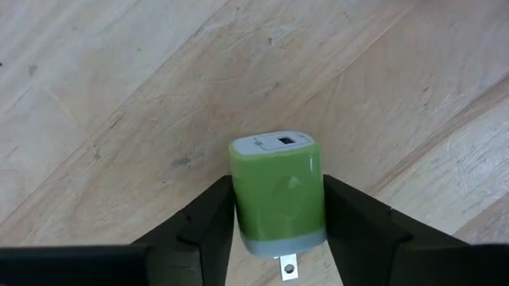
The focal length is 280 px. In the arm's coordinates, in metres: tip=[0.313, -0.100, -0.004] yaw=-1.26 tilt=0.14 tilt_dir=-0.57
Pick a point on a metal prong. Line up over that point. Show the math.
Metal prong: pixel (287, 260)
Where the gripper would land: (274, 184)
Offset right in the picture ≈ 0.001 m
Offset up in the picture ≈ -0.019 m
Picture right, in the arm's axes = (cos(yaw), sin(yaw)) = (cos(-1.26), sin(-1.26)) = (0.306, -0.952)
Picture up, in the arm's axes = (-sin(yaw), cos(yaw)) = (0.952, 0.306)
Move = offset right × picture right + offset up × picture up = 0.001 × (0.306, -0.952) + (-0.019) × (0.952, 0.306) = (-0.018, -0.007) m
New position = tip + move = (0.313, -0.100) + (-0.018, -0.007) = (0.295, -0.107) m
Length of the move = √((-0.018)² + (-0.007)²) = 0.019 m
Lined up to begin with (within 0.02 m)? 0.019 < 0.02, so yes
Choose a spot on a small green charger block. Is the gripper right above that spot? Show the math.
Small green charger block: pixel (276, 168)
Where the gripper would land: (274, 184)
Offset right in the picture ≈ -0.004 m
Offset up in the picture ≈ 0.016 m
Picture right, in the arm's axes = (cos(yaw), sin(yaw)) = (cos(-1.26), sin(-1.26)) = (0.306, -0.952)
Picture up, in the arm's axes = (-sin(yaw), cos(yaw)) = (0.952, 0.306)
Move = offset right × picture right + offset up × picture up = -0.004 × (0.306, -0.952) + 0.016 × (0.952, 0.306) = (0.014, 0.009) m
New position = tip + move = (0.313, -0.100) + (0.014, 0.009) = (0.327, -0.091) m
Length of the move = √(0.014² + 0.009²) = 0.017 m
Lined up (within 0.02 m)? 0.017 < 0.02, so yes
